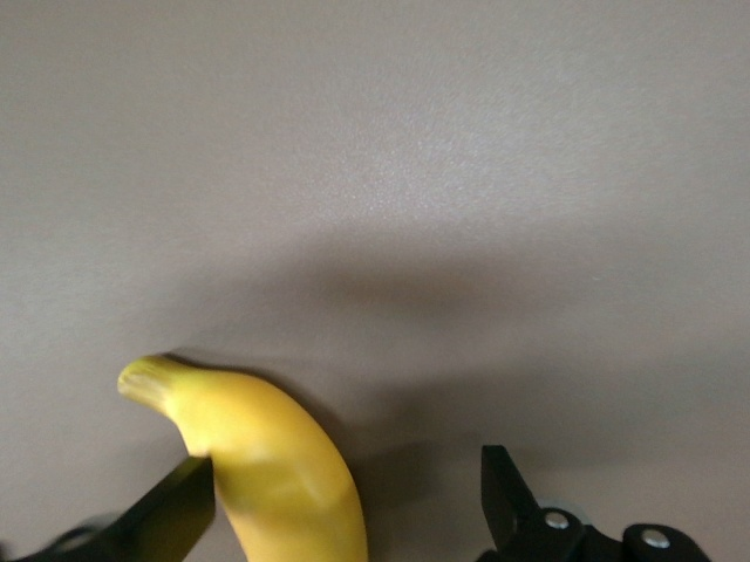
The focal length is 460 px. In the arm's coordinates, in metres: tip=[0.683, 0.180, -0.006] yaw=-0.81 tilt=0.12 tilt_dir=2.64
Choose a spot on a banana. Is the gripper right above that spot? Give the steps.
Banana: at (275, 463)
Where the gripper would land: (350, 457)
Gap right in the image ≈ -0.021 m
Gap up in the image ≈ 0.007 m
Image right, in the arm's axes = (cos(yaw), sin(yaw)) = (cos(-0.81), sin(-0.81)) = (0.689, -0.724)
Image up, in the arm's axes = (-sin(yaw), cos(yaw)) = (0.724, 0.689)
Move = gap right · image right + gap up · image up = -0.021 · (0.689, -0.724) + 0.007 · (0.724, 0.689) = (-0.009, 0.020) m
New position = tip + move = (0.683, 0.180) + (-0.009, 0.020) = (0.674, 0.200) m
Distance to move = √((-0.009)² + 0.020²) = 0.022 m
Lined up (within 0.02 m)? 0.022 ≥ 0.02, so no
